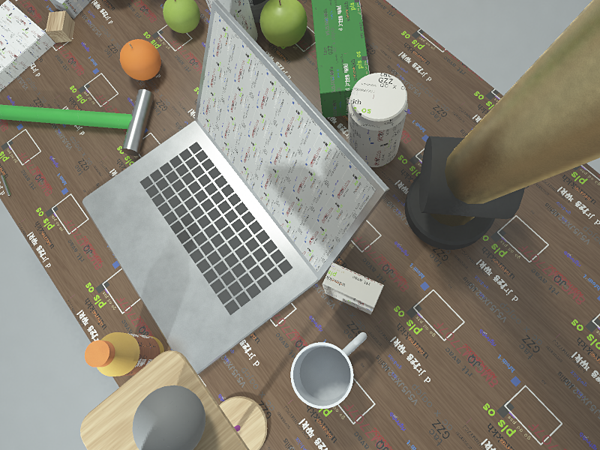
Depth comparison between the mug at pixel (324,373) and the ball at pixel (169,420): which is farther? mug
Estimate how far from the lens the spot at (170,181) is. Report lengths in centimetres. 69.1
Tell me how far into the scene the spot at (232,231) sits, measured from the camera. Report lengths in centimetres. 65.6
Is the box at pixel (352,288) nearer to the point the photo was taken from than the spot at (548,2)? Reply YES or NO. YES
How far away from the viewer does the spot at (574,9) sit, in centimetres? 163.4
